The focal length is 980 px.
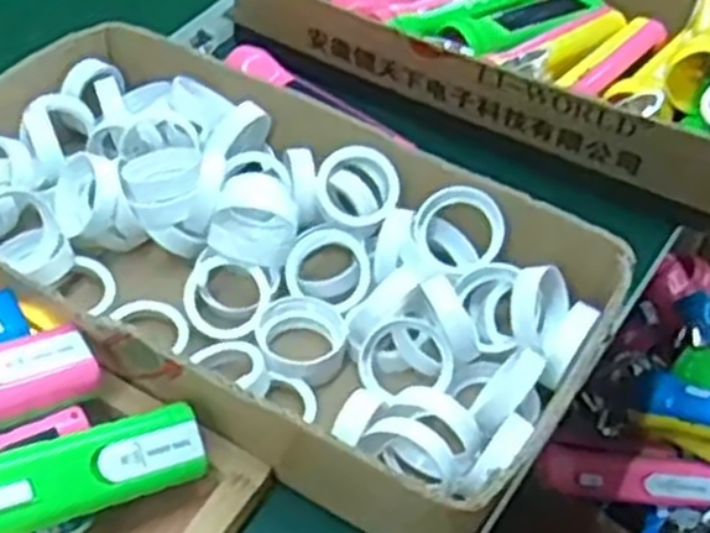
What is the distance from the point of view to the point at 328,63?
0.78 metres

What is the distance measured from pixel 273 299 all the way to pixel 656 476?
1.479ft

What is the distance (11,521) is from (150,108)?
1.026ft

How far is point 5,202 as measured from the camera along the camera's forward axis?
0.61m

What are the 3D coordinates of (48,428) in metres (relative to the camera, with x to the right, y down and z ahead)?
(-0.163, 0.086, 0.504)

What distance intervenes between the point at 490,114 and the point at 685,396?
1.028ft

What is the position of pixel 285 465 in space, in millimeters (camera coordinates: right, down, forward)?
(-38, 108, 522)

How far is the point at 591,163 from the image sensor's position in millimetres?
718

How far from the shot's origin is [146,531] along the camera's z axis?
0.51 m

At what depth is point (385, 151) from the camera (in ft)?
2.11

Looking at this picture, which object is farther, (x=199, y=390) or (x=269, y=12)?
(x=269, y=12)

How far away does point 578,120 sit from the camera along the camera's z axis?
696 mm

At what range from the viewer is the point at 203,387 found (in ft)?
1.66

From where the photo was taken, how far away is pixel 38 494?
1.490ft

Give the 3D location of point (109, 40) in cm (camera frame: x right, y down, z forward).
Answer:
(-17.8, -16.2, 71.0)

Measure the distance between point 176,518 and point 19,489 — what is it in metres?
0.10

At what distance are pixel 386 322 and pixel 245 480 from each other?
0.423 ft

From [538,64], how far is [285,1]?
20.0cm

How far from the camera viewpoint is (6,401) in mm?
492
